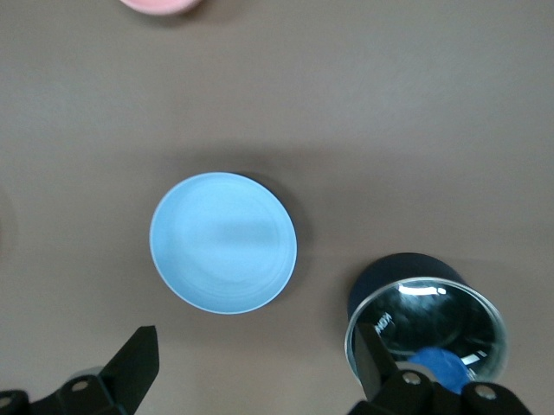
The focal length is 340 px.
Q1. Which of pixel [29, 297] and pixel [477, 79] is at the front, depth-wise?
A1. Pixel [477, 79] sits closer.

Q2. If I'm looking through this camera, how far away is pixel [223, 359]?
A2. 51.6 cm.

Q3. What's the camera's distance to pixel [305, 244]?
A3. Looks like 45.5 cm.

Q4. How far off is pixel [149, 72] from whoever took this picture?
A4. It's 42.8 cm away.

